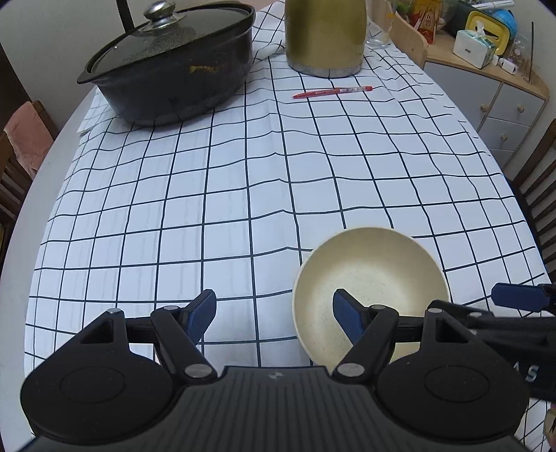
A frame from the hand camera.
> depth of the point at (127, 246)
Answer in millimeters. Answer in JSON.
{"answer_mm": 246}
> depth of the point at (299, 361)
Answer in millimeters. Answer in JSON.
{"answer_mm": 187}
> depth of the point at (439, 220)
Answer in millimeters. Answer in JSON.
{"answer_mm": 238}
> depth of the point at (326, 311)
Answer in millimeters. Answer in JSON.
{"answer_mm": 183}
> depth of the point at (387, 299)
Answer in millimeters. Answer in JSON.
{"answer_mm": 186}
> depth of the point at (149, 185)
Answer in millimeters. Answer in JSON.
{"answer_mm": 283}
